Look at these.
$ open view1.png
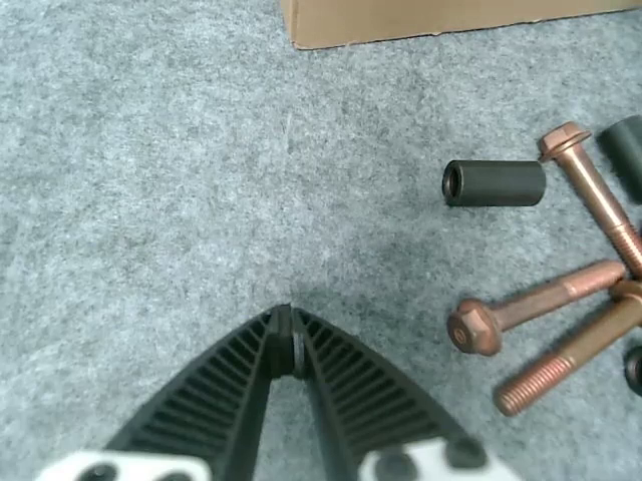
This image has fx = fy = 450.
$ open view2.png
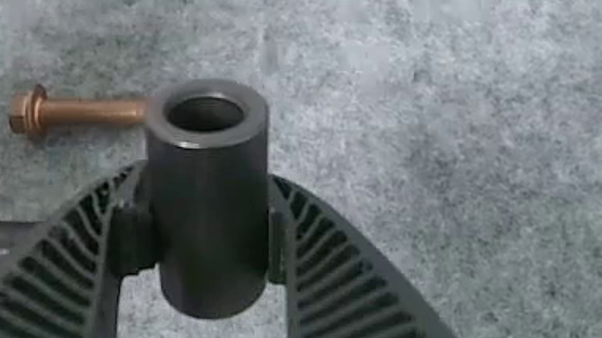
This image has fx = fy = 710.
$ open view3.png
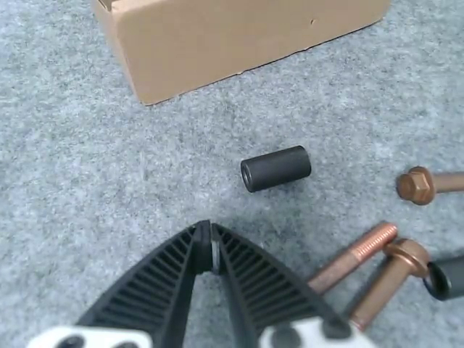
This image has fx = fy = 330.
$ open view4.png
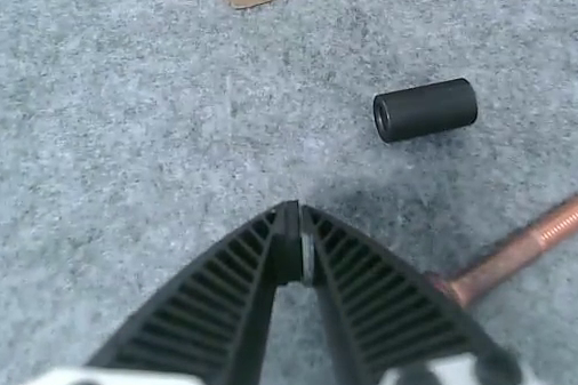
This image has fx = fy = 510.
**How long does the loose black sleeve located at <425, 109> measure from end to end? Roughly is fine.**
37 mm

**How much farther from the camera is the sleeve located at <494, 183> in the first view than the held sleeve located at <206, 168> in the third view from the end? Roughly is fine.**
63 mm

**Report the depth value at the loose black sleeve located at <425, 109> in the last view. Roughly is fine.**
182 mm

